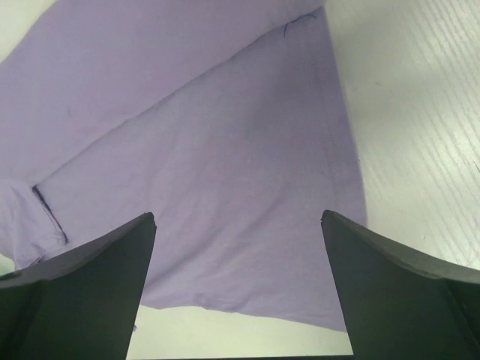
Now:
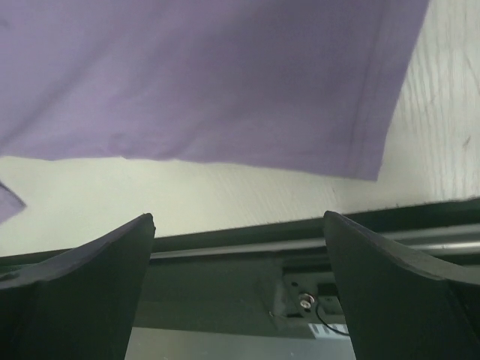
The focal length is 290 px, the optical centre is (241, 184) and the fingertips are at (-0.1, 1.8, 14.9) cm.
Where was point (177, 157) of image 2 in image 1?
[238, 311]
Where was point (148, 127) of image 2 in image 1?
[218, 292]
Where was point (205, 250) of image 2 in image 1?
out of view
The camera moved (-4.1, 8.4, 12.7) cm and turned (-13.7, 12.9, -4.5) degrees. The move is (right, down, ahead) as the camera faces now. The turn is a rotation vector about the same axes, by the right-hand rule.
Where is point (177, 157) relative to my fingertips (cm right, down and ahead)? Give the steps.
In image 1: (238, 311)
Lens distortion: small
With the camera's turn undone = (238, 311) rotated by (13.7, -12.9, 4.5) degrees = (167, 234)
Shift in y = 234 - 157 = 77 px
Pixels from centre = 234 - 184 = 50 px
Depth = (focal length * move down - pixels from centre * move ahead) / shift = (290 * 8.4 - 50 * 12.7) / 77 = (2436 - 635) / 77 = 1801 / 77 = 23.4 cm
Right of the camera = (x - centre x) * depth / focal length = (177 - 241) * 23.4 / 290 = -5.2 cm
Down from the camera = (y - centre y) * depth / focal length = (157 - 184) * 23.4 / 290 = -2.2 cm
Offset = (right, down, depth) - fingertips = (-5.2, -2.2, 23.4) - (-0.1, 1.8, 14.9) = (-5.1, -4.0, 8.5) cm
Between the fingers? no
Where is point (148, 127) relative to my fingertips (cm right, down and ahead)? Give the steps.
In image 1: (218, 292)
Lens distortion: small
With the camera's turn undone = (218, 292) rotated by (13.7, -12.9, 4.5) degrees = (147, 216)
Shift in y = 216 - 127 = 89 px
Pixels from centre = 216 - 184 = 32 px
Depth = (focal length * move down - pixels from centre * move ahead) / shift = (290 * 8.4 - 32 * 12.7) / 89 = (2436 - 406.4) / 89 = 2029.6 / 89 = 22.8 cm
Right of the camera = (x - centre x) * depth / focal length = (148 - 241) * 22.8 / 290 = -7.3 cm
Down from the camera = (y - centre y) * depth / focal length = (127 - 184) * 22.8 / 290 = -4.5 cm
Offset = (right, down, depth) - fingertips = (-7.3, -4.5, 22.8) - (-0.1, 1.8, 14.9) = (-7.2, -6.3, 7.9) cm
Between the fingers? no
